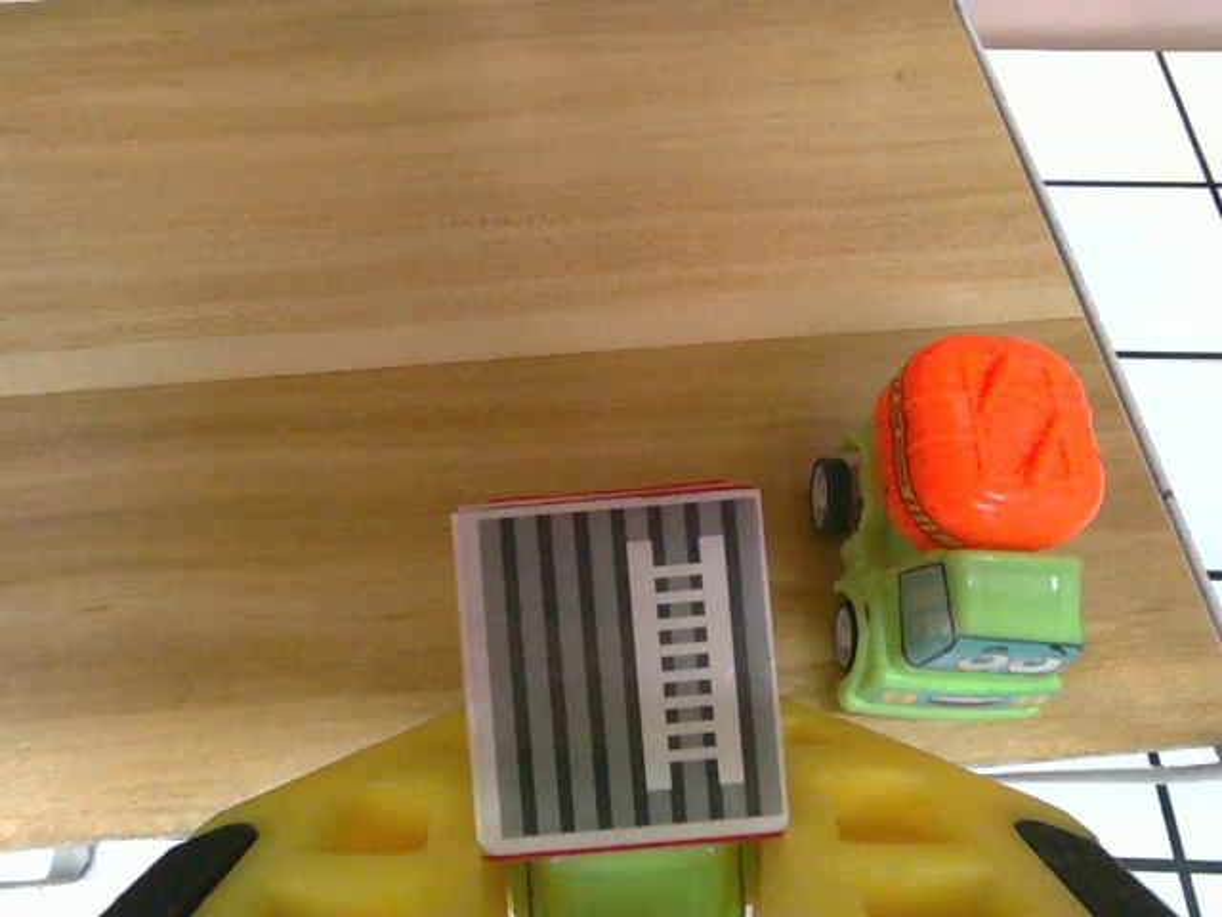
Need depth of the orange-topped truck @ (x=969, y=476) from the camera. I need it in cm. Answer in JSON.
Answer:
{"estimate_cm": 9.4}
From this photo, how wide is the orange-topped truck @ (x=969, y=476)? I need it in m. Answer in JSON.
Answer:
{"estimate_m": 0.039}
